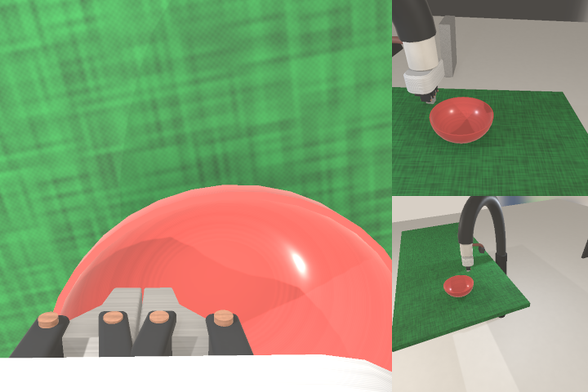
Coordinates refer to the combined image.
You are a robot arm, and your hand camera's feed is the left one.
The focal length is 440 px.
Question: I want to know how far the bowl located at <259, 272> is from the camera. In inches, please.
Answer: approx. 9.7 inches

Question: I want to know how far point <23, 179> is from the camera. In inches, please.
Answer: approx. 8.8 inches

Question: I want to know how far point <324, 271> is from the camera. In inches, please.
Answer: approx. 9.2 inches

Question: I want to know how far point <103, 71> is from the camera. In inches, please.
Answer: approx. 8.1 inches

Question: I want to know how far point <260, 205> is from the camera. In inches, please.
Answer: approx. 8.4 inches

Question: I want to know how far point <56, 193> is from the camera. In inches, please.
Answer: approx. 8.9 inches

